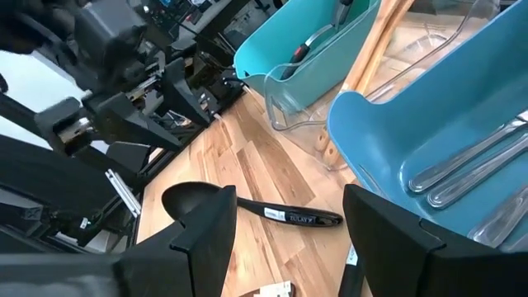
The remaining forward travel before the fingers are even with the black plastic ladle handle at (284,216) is 7.4 inches.
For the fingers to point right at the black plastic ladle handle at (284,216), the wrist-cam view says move down.
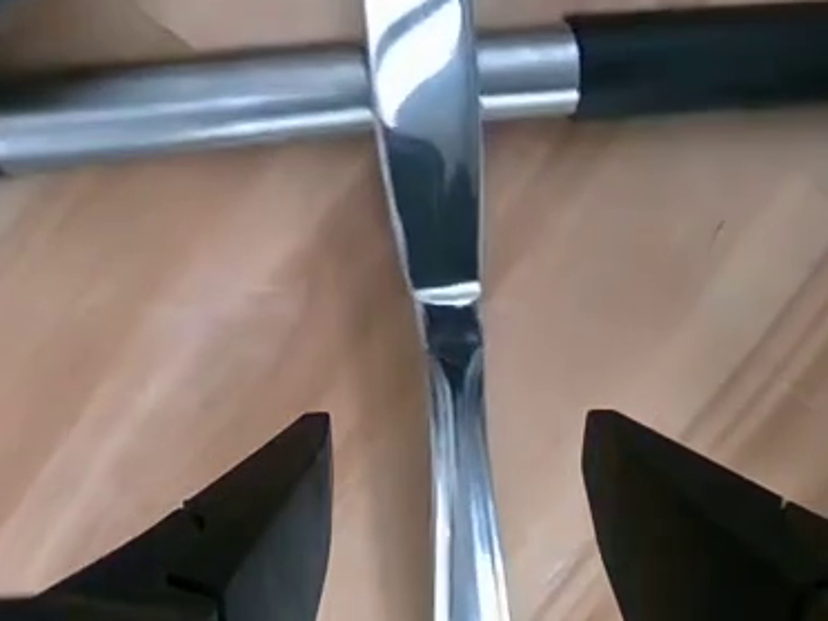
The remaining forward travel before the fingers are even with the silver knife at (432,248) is 1.2 inches.
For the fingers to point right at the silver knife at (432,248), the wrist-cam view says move up.
